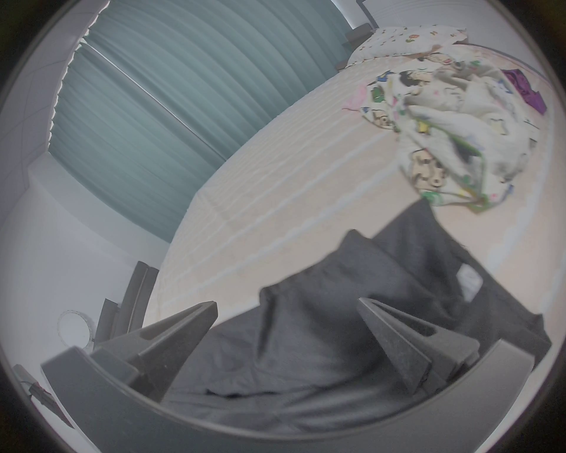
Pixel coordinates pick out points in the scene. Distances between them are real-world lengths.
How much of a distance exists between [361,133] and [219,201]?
0.49 meters

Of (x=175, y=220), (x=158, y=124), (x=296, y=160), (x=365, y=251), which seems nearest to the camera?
(x=365, y=251)

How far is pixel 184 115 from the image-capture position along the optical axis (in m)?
1.03

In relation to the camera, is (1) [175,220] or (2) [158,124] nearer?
(2) [158,124]

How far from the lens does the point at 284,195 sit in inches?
11.19

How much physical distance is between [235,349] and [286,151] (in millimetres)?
434

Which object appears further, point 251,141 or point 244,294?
point 251,141

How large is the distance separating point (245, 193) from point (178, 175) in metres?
1.54

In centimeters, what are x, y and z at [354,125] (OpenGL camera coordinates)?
(15.0, 21.1, -26.5)

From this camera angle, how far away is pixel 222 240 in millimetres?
341

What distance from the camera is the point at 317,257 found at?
0.17m

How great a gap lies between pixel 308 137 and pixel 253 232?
287 mm

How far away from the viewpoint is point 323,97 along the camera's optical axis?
0.53 m

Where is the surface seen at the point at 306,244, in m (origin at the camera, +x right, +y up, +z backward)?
(0.030, -0.023, -0.193)

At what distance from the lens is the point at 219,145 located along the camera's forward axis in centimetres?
128.9

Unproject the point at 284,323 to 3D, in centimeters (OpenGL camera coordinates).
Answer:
(0.1, -9.2, -13.0)

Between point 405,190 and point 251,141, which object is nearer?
point 405,190

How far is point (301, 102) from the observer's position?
70.1cm

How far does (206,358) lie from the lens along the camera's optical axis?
16.4cm

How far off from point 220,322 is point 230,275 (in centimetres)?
8.3

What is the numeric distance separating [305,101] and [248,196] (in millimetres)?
701

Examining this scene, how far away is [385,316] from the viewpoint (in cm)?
6.0

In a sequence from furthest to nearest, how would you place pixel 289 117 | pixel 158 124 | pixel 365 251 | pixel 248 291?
pixel 158 124 > pixel 289 117 > pixel 248 291 > pixel 365 251
